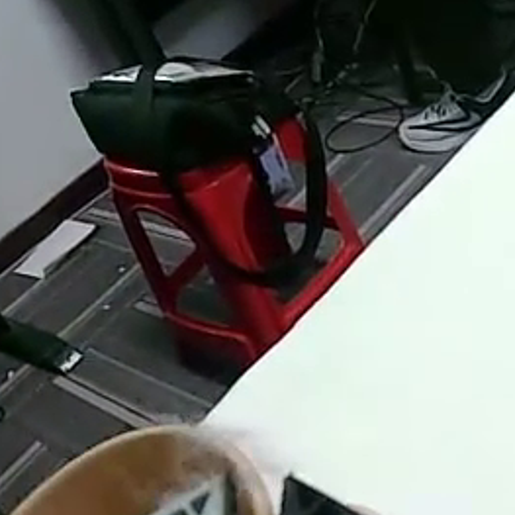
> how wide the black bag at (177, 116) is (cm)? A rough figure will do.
24 centimetres
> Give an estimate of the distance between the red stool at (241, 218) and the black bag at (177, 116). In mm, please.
200 millimetres
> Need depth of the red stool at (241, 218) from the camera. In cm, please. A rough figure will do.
143 centimetres
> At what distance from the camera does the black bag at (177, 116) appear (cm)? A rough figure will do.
132 centimetres
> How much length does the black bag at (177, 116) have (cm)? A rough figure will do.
43 centimetres
